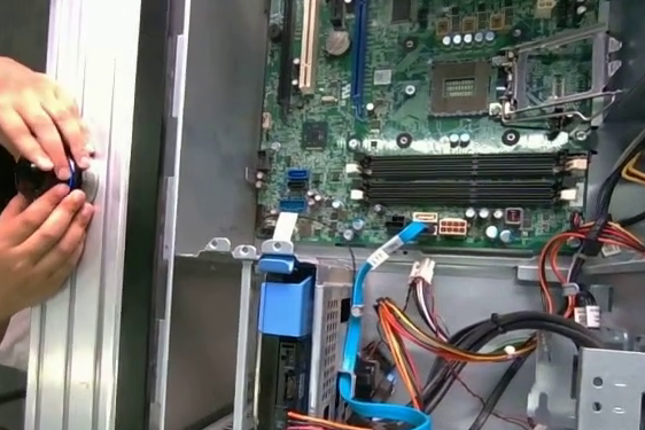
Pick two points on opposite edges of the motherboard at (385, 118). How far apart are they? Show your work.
Physical span ≈ 24.8 cm
Endpoints: (263, 115), (596, 124)
Span in pixels = √((596 - 263)² + (124 - 115)²) = 333 px
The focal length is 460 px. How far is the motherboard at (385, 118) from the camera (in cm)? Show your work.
Distance = focal length × physical span / span in pixels = 460 × 24.8 / 333 = 34.3 cm
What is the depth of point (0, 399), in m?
1.341
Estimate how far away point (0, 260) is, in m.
0.430
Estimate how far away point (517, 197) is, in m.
0.315
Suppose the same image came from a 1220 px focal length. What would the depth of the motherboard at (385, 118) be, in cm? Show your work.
Distance = focal length × physical span / span in pixels = 1220 × 24.8 / 333 = 90.9 cm
